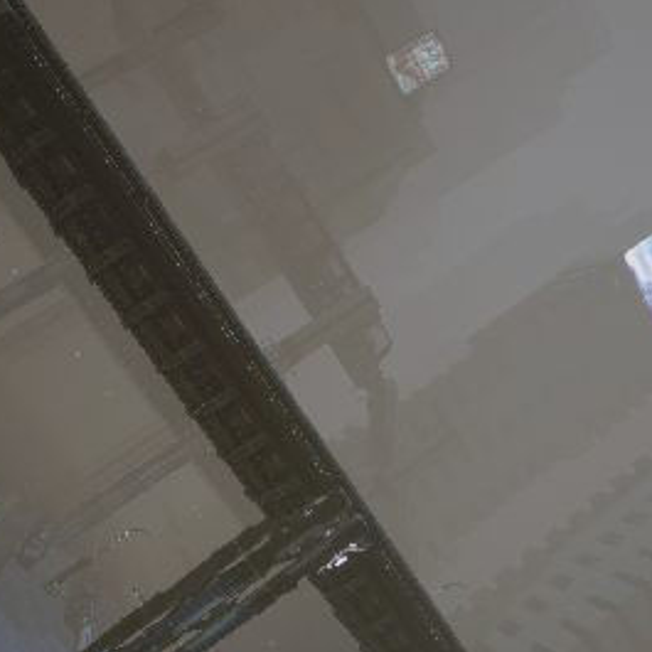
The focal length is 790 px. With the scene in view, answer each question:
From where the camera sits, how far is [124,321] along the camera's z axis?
19.8 metres

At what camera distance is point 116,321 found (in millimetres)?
53217

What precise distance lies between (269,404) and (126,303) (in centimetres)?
395

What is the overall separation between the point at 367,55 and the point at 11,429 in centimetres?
5005

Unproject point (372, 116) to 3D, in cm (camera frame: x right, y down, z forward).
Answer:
(542, -2001, 8415)

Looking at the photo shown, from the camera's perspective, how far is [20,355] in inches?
3352

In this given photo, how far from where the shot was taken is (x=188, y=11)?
6199 centimetres

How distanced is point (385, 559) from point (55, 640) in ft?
71.0

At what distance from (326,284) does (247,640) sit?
3077 cm

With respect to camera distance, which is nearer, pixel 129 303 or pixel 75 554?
pixel 129 303

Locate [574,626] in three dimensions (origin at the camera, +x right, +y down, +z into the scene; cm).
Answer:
(1921, 2329, 5581)

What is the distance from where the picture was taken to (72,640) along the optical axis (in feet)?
127

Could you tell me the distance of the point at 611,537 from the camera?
64771 mm

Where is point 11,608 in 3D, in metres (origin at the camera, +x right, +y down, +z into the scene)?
(-13.23, 12.35, 34.19)

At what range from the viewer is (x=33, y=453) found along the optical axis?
7833cm

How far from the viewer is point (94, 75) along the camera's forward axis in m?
59.4

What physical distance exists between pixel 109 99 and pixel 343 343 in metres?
32.7

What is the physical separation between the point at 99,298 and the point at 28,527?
14.8 meters

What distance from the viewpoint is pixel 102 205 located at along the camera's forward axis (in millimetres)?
19678
